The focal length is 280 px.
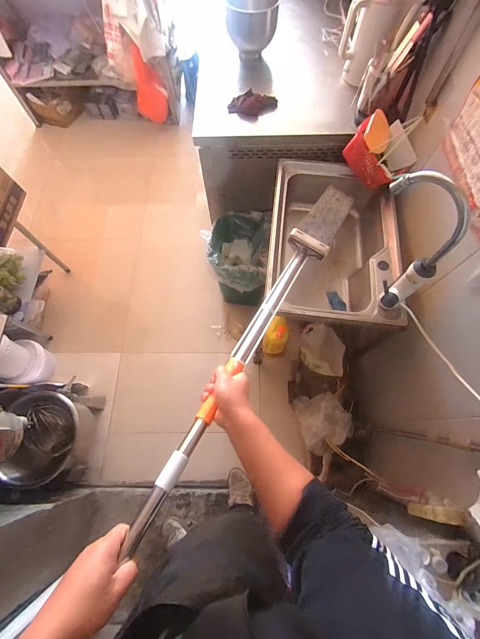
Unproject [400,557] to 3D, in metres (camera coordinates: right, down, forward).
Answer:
(0.359, 0.535, 0.627)

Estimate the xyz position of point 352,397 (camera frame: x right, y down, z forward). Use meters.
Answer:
(0.589, 0.408, 1.464)

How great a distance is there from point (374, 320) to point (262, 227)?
775mm

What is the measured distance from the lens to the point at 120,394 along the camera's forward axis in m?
1.528

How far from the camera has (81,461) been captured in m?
1.350

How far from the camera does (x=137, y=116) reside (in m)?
2.243

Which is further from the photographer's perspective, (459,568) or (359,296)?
(359,296)

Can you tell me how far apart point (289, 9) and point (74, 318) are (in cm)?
202.5

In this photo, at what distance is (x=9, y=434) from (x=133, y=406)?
666 millimetres

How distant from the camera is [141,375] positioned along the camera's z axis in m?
1.592

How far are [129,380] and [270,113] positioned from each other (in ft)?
4.764

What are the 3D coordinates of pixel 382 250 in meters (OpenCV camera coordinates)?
(0.519, -0.252, 1.015)

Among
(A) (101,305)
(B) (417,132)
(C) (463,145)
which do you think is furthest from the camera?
(A) (101,305)

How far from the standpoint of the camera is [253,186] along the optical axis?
1294mm

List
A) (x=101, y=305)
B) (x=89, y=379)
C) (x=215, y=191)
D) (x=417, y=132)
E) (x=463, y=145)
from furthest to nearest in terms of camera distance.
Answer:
1. (x=101, y=305)
2. (x=89, y=379)
3. (x=215, y=191)
4. (x=417, y=132)
5. (x=463, y=145)

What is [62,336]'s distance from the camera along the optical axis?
1.653m

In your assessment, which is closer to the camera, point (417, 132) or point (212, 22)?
point (417, 132)

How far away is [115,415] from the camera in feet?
4.898

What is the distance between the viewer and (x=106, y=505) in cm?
126.2

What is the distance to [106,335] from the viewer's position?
1.688 meters

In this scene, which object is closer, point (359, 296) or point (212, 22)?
point (359, 296)

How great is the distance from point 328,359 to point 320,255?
60.5cm

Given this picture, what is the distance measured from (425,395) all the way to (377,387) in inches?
12.74
